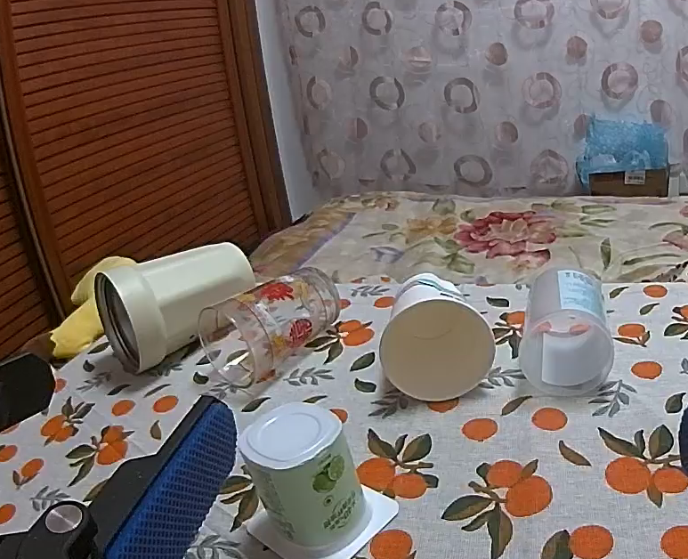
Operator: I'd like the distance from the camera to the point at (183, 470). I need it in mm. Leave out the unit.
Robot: 97
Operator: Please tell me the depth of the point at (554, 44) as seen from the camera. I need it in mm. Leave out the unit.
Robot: 1886
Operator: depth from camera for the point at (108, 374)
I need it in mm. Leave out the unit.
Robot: 464
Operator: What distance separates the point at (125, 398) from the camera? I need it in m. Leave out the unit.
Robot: 0.423
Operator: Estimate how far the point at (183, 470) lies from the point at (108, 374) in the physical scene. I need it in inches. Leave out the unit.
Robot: 16.3
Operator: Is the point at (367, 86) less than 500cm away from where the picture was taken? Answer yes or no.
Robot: Yes.
